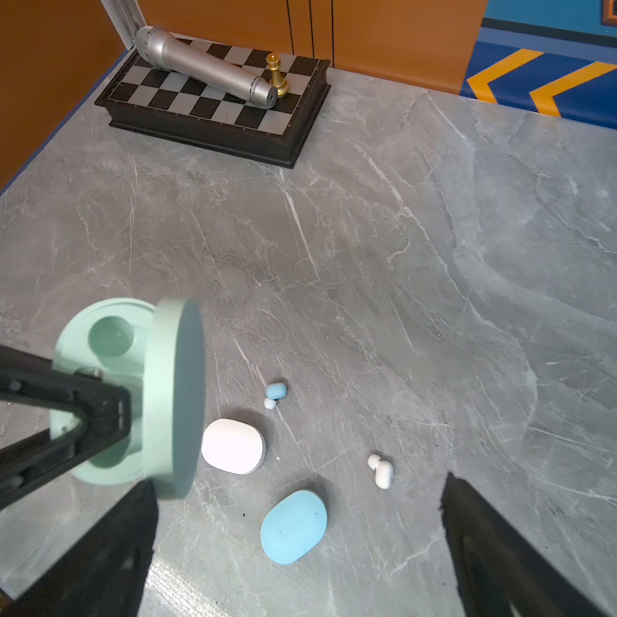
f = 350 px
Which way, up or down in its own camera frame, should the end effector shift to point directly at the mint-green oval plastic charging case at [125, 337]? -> Up
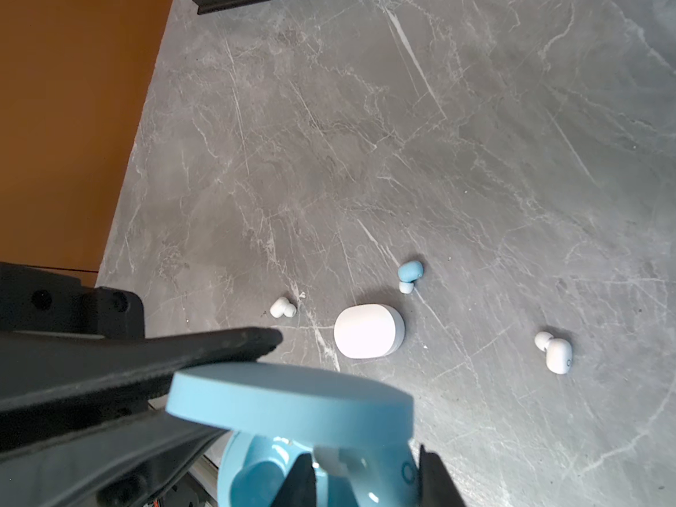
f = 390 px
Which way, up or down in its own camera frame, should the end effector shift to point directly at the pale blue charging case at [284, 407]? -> Up
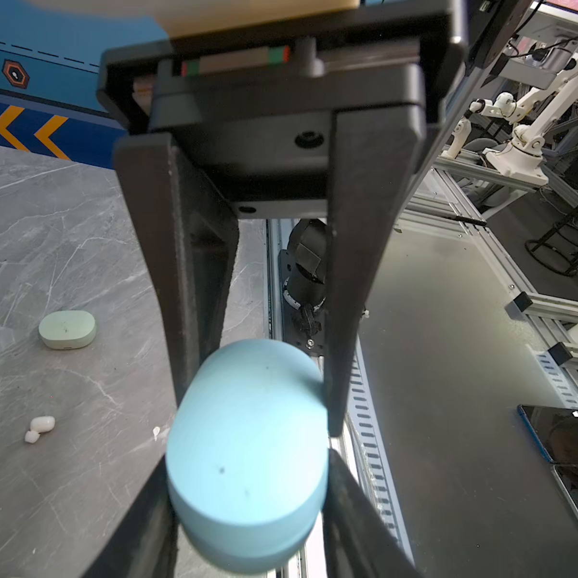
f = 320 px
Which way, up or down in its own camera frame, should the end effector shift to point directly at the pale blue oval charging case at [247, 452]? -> Up
